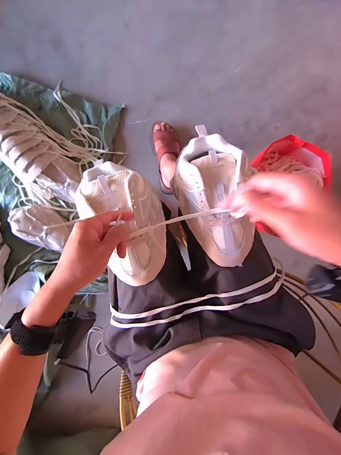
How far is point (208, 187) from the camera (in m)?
0.341
